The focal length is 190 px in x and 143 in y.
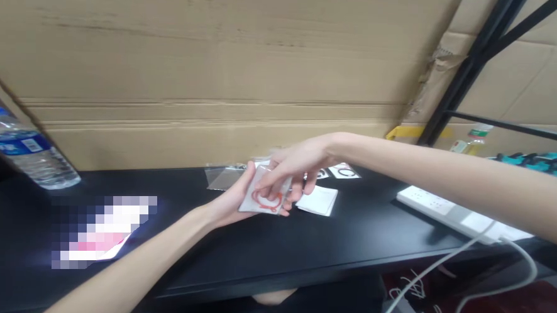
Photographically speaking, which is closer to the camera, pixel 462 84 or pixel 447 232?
pixel 447 232

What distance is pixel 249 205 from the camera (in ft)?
1.048

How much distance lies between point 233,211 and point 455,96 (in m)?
0.673

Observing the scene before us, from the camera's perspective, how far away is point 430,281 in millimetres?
794

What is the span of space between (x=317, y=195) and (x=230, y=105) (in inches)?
14.66

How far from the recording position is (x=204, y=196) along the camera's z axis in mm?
447

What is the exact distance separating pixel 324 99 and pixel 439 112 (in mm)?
339

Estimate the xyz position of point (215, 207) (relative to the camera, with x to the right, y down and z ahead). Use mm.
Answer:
(-91, 100, 290)

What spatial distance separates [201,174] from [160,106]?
0.776 feet

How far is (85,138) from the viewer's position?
0.526 meters

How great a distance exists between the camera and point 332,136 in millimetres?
221

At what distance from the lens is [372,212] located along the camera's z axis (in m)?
0.390

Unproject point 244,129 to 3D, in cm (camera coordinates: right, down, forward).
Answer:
(-9.4, -9.7, 56.4)

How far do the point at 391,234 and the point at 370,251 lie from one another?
67 millimetres

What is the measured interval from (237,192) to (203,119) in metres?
0.344

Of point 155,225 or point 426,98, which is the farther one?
point 426,98

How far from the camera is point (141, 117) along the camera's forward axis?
521 mm

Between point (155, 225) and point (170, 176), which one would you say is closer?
point (155, 225)

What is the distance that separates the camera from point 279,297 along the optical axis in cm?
45.2

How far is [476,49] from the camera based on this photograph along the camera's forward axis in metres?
0.429

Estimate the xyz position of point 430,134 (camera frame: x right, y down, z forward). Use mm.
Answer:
(473, -89, 565)
